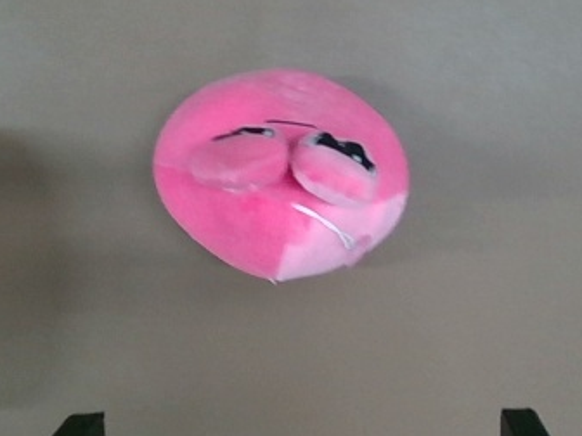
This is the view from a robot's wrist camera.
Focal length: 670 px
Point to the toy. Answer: (284,175)
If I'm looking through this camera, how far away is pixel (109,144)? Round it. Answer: 0.60m.
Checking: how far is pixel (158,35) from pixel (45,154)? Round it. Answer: 0.15m.
